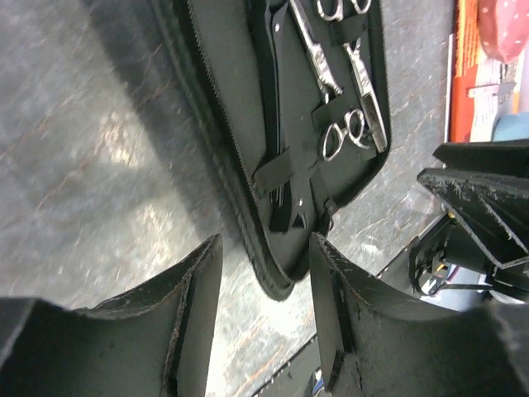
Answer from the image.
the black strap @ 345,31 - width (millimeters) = 15
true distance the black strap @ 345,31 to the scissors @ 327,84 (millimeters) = 39
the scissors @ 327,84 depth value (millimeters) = 243
